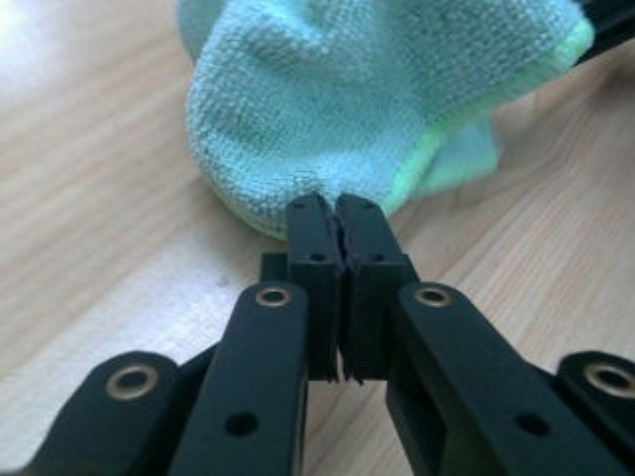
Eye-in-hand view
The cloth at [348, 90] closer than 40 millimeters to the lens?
no
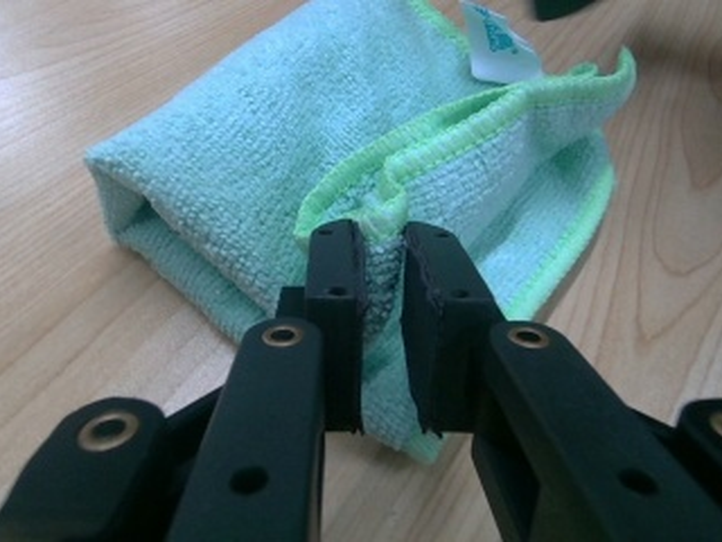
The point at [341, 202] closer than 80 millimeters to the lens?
no
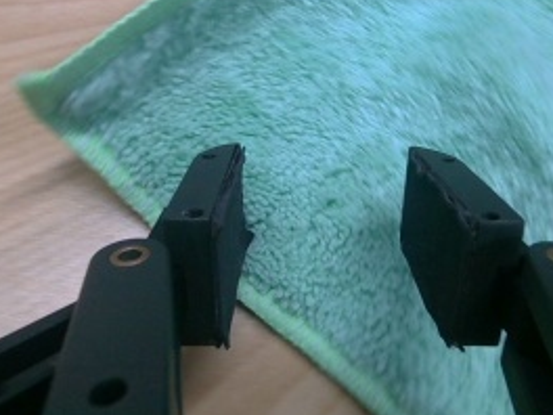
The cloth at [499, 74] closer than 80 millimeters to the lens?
no
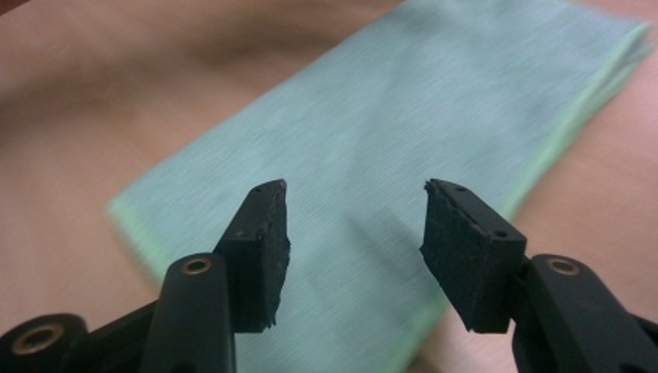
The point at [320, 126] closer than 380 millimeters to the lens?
yes
